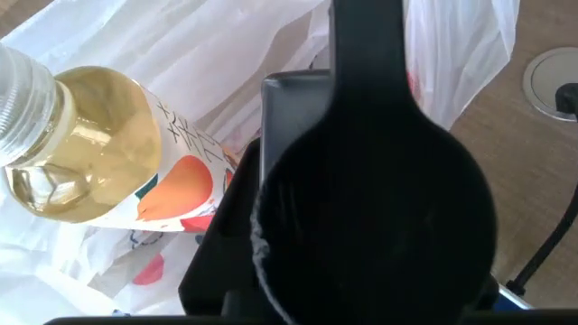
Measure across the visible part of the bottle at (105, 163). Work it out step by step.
Physical size ≈ 6.3 cm
Opposite edges: (92, 224), (124, 75)
Size in the image = √((124 − 92)² + (224 − 75)²) = 152 px
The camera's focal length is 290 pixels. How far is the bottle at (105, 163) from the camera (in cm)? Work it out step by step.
Distance = focal length × physical size ÷ size in the image = 290 × 6.3 ÷ 152 = 12.0 cm
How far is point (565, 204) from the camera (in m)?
0.193
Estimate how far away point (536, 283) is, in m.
0.186
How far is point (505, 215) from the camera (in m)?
0.199
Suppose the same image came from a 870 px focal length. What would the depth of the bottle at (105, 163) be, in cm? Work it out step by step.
Distance = focal length × physical size ÷ size in the image = 870 × 6.3 ÷ 152 = 36.1 cm
